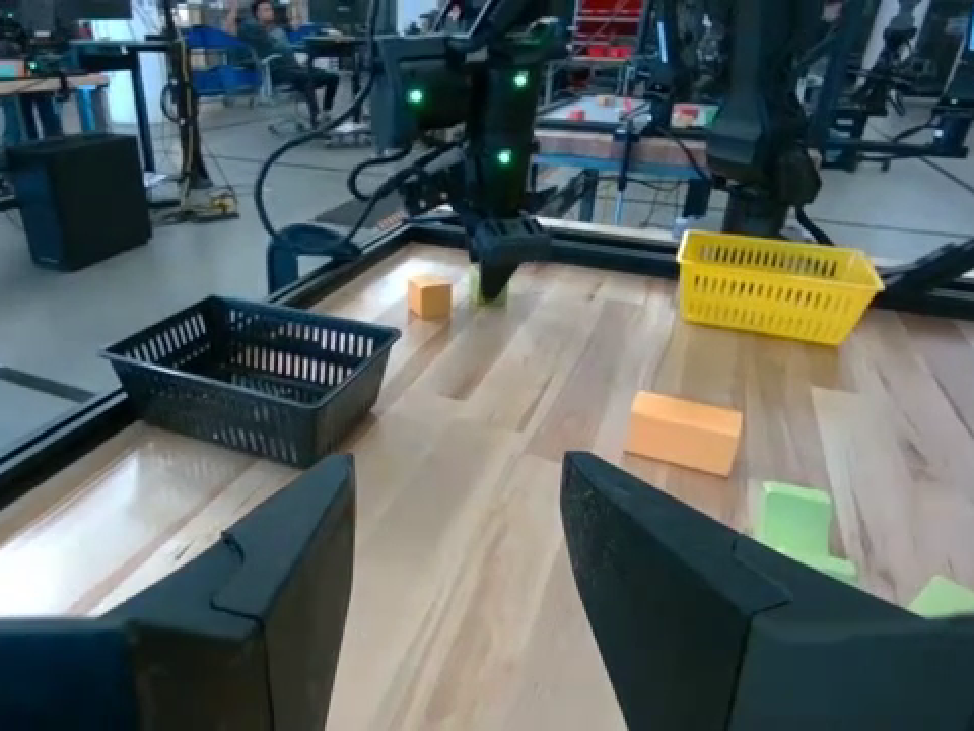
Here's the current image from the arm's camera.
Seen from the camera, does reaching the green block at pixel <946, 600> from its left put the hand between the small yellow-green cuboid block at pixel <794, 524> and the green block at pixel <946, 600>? yes
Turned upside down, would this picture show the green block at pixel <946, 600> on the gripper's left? yes
